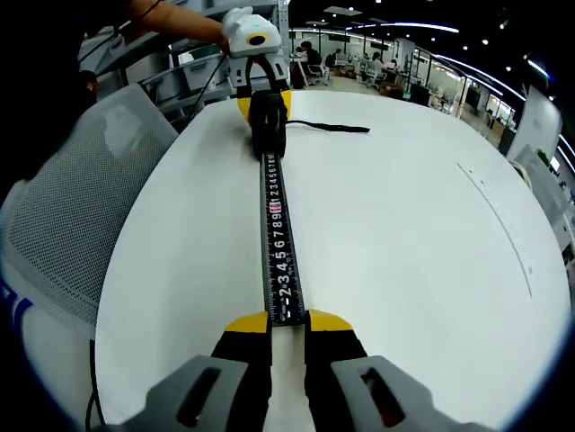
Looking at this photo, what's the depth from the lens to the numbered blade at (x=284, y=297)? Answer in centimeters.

Its depth is about 12.3 cm.

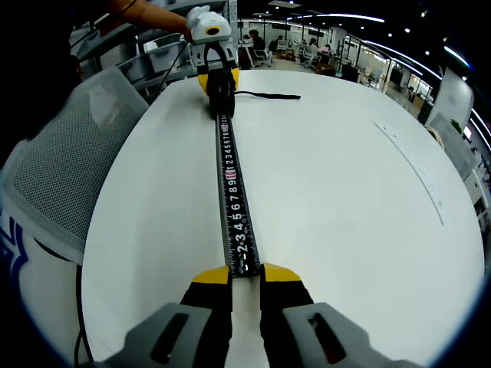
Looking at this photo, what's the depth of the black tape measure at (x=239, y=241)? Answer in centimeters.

Its depth is about 12.5 cm.

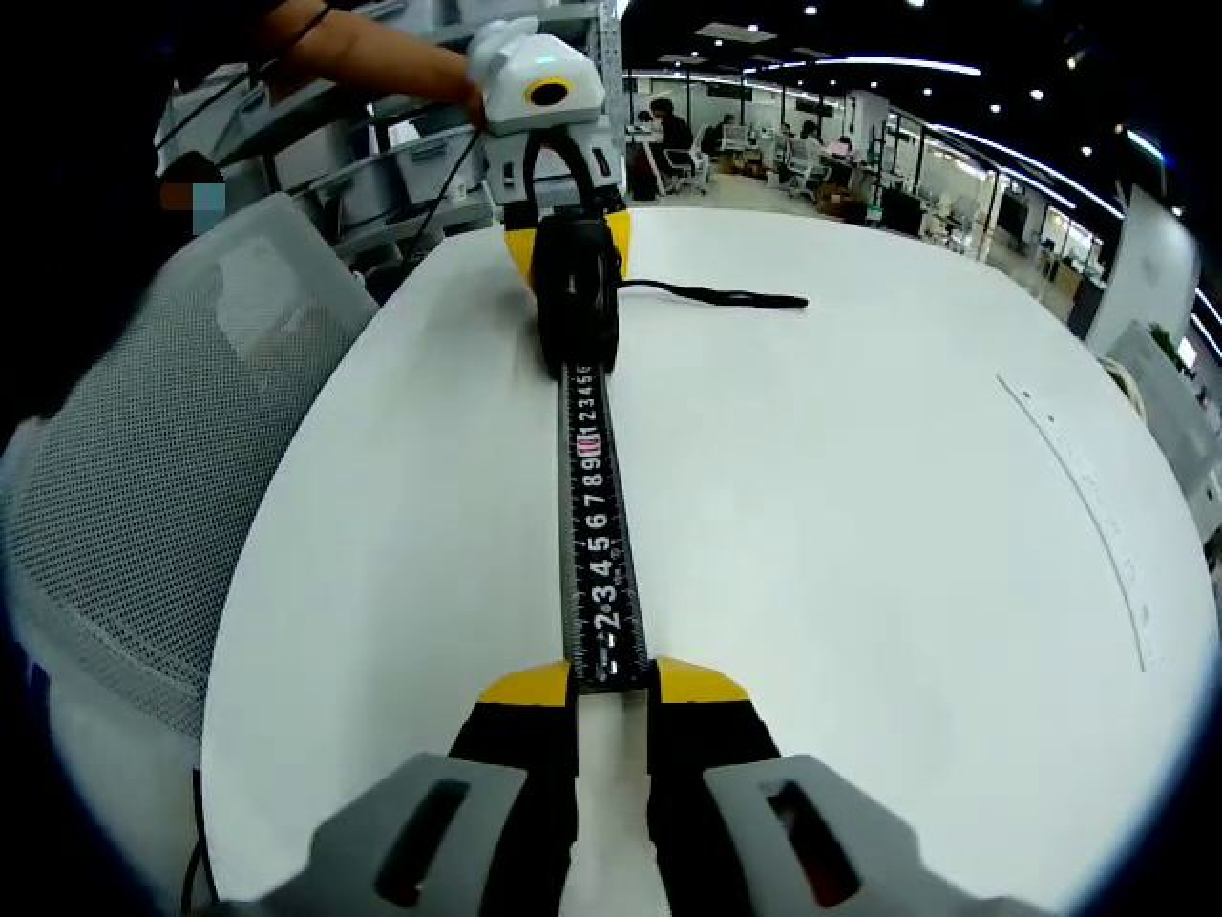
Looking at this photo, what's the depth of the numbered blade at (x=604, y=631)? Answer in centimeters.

Its depth is about 12.3 cm.

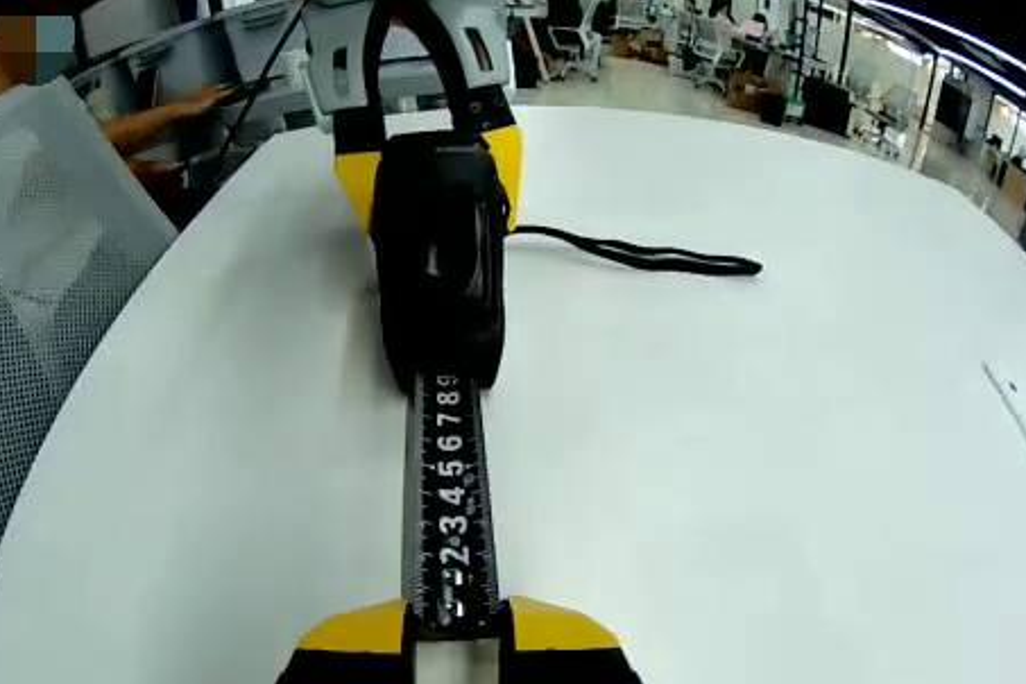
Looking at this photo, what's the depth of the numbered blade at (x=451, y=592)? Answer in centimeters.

Its depth is about 11.7 cm.

